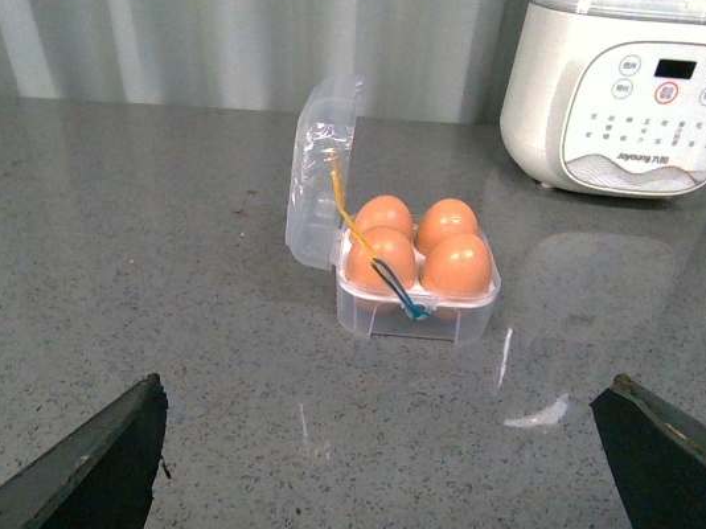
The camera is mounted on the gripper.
- Horizontally speaking, is the box seen at (417,304) right of the tool tip? Return a boolean.
- true
- How far ahead, along the approach direction, is the box seen at (417,304) from the gripper fingers? A rough figure will do. Tell me briefly.
- 180 millimetres.
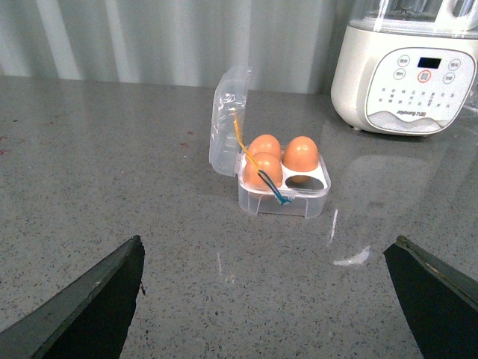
- Horizontally speaking, is the box seen at (284,204) right of the tool tip? Return a boolean.
- true
- How far ahead, along the approach direction, is the box seen at (284,204) from the gripper fingers? A rough figure will do. Tell me briefly.
- 178 millimetres.
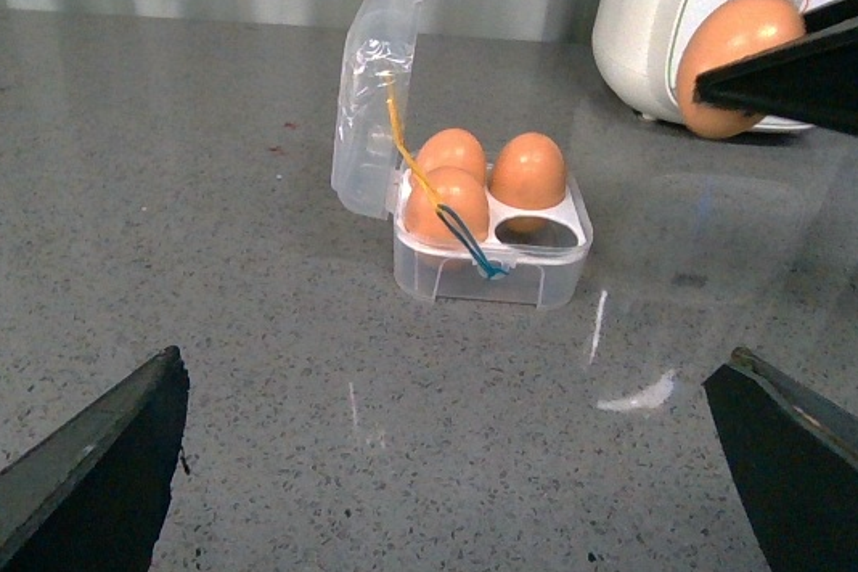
- Horizontally speaking, is the box seen at (489,262) right of the tool tip? Return a boolean.
- true
- How far ahead, along the approach direction, is the egg seen at (738,58) from the gripper fingers? A rough figure will do. Tell me briefly.
- 141 millimetres.
